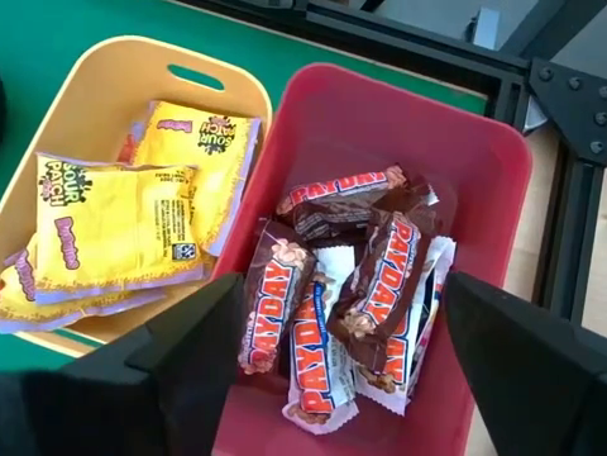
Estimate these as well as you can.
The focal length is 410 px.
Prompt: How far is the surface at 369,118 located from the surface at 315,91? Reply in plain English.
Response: A string stretched from the surface at 369,118 to the surface at 315,91 would measure 36 mm.

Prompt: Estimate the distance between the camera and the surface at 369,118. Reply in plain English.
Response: From the lens, the surface at 369,118 is about 234 mm away.

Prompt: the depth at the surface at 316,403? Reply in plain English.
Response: The surface at 316,403 is at a depth of 202 mm.

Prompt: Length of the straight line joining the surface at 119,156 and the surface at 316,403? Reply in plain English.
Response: The vector from the surface at 119,156 to the surface at 316,403 has a length of 185 mm.

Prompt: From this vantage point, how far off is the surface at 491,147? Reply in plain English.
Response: The z-distance from the camera to the surface at 491,147 is 219 mm.

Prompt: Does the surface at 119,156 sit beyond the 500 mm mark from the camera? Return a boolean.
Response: False

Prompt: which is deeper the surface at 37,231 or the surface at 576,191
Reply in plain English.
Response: Depth comparison of the surface at 37,231 and the surface at 576,191: the farther is the surface at 576,191.

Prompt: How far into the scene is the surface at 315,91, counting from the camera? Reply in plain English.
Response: From the look of it, the surface at 315,91 is 219 mm from the camera.

